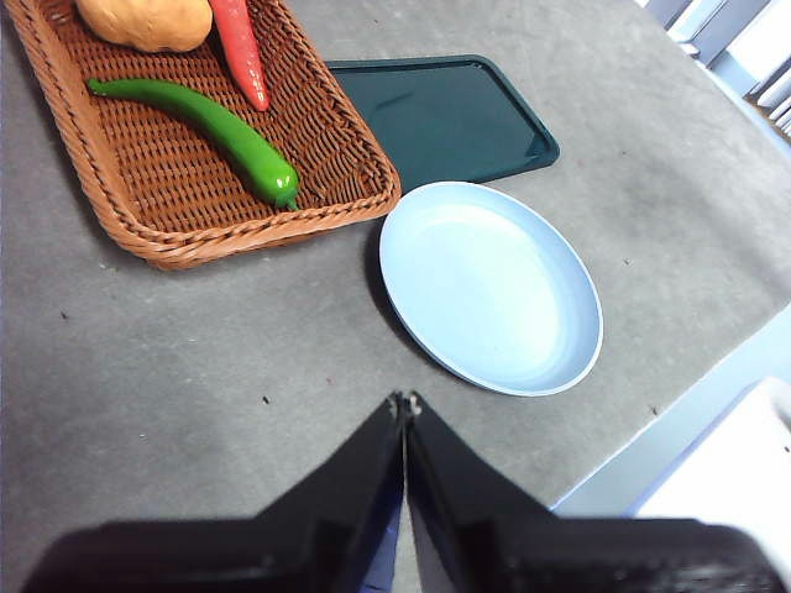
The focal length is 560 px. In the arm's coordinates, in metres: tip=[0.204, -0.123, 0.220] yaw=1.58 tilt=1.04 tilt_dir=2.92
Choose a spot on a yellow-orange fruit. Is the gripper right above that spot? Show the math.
Yellow-orange fruit: at (146, 19)
Where the gripper would land: (260, 580)
Gap right in the image ~ -0.142 m
Gap up in the image ~ 0.341 m
Image right, in the arm's axes = (cos(yaw), sin(yaw)) = (cos(1.58), sin(1.58)) = (-0.009, 1.000)
Image up, in the arm's axes = (-sin(yaw), cos(yaw)) = (-1.000, -0.009)
Move = gap right * image right + gap up * image up = -0.142 * (-0.009, 1.000) + 0.341 * (-1.000, -0.009) = (-0.340, -0.145) m
Target = tip + move = (0.204, -0.123) + (-0.340, -0.145) = (-0.136, -0.268) m
Length of the move = sqrt((-0.340)**2 + (-0.145)**2) = 0.370 m
Lined up (within 0.02 m)? 0.370 >= 0.02, so no
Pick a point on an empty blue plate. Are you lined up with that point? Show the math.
Empty blue plate: at (488, 284)
Where the gripper would land: (260, 580)
Gap right in the image ~ 0.154 m
Gap up in the image ~ 0.232 m
Image right, in the arm's axes = (cos(yaw), sin(yaw)) = (cos(1.58), sin(1.58)) = (-0.009, 1.000)
Image up, in the arm's axes = (-sin(yaw), cos(yaw)) = (-1.000, -0.009)
Move = gap right * image right + gap up * image up = 0.154 * (-0.009, 1.000) + 0.232 * (-1.000, -0.009) = (-0.233, 0.152) m
Target = tip + move = (0.204, -0.123) + (-0.233, 0.152) = (-0.029, 0.029) m
Length of the move = sqrt((-0.233)**2 + 0.152**2) = 0.278 m
Lined up (within 0.02 m)? 0.278 >= 0.02, so no
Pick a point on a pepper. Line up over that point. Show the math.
Pepper: at (211, 120)
Where the gripper would land: (260, 580)
Gap right in the image ~ -0.082 m
Gap up in the image ~ 0.276 m
Image right, in the arm's axes = (cos(yaw), sin(yaw)) = (cos(1.58), sin(1.58)) = (-0.009, 1.000)
Image up, in the arm's axes = (-sin(yaw), cos(yaw)) = (-1.000, -0.009)
Move = gap right * image right + gap up * image up = -0.082 * (-0.009, 1.000) + 0.276 * (-1.000, -0.009) = (-0.275, -0.084) m
Target = tip + move = (0.204, -0.123) + (-0.275, -0.084) = (-0.071, -0.207) m
Length of the move = sqrt((-0.275)**2 + (-0.084)**2) = 0.288 m
Lined up already (within 0.02 m)? 0.288 >= 0.02, so no
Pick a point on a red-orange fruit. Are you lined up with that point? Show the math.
Red-orange fruit: at (241, 51)
Where the gripper would land: (260, 580)
Gap right in the image ~ -0.077 m
Gap up in the image ~ 0.358 m
Image right, in the arm's axes = (cos(yaw), sin(yaw)) = (cos(1.58), sin(1.58)) = (-0.009, 1.000)
Image up, in the arm's axes = (-sin(yaw), cos(yaw)) = (-1.000, -0.009)
Move = gap right * image right + gap up * image up = -0.077 * (-0.009, 1.000) + 0.358 * (-1.000, -0.009) = (-0.357, -0.080) m
Target = tip + move = (0.204, -0.123) + (-0.357, -0.080) = (-0.153, -0.203) m
Length of the move = sqrt((-0.357)**2 + (-0.080)**2) = 0.366 m
Lined up (within 0.02 m)? 0.366 >= 0.02, so no
